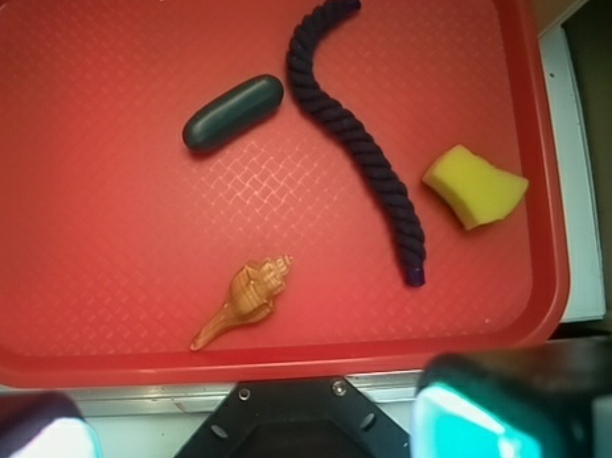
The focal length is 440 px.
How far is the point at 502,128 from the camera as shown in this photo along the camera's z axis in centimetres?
32.3

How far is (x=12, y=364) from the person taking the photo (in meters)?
0.25

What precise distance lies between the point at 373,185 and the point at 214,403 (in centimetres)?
17.6

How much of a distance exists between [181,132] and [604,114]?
0.31 m

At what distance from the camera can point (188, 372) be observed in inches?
10.24

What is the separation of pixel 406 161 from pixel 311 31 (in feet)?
0.36

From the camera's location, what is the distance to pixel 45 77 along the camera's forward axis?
0.29m

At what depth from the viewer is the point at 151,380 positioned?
0.844ft

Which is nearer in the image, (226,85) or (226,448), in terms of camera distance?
(226,448)

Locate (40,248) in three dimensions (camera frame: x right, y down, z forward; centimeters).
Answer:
(-17.7, 1.2, 27.2)

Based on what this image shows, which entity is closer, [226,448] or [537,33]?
[226,448]

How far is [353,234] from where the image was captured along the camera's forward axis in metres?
0.30

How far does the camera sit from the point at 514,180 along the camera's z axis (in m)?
0.29

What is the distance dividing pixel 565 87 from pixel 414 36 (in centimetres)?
12.8

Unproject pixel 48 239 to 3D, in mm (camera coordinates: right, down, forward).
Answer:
(-172, 6, 274)

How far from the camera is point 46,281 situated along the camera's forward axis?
0.27 metres

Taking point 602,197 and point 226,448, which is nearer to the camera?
point 226,448

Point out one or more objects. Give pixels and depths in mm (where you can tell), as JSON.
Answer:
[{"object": "dark rope", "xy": [360, 140]}, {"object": "shell", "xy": [245, 301], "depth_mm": 260}, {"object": "yellow sponge", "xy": [475, 186], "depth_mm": 287}]
